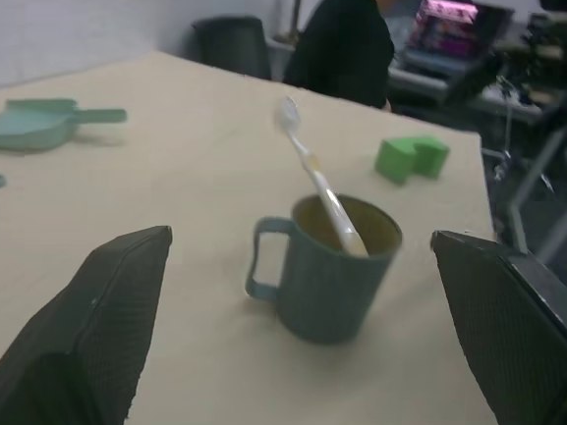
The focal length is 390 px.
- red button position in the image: No red button in this image
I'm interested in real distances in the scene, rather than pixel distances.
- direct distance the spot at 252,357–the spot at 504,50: 0.312 m
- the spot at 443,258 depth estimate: 0.097 m
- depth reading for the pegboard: No pegboard in this image
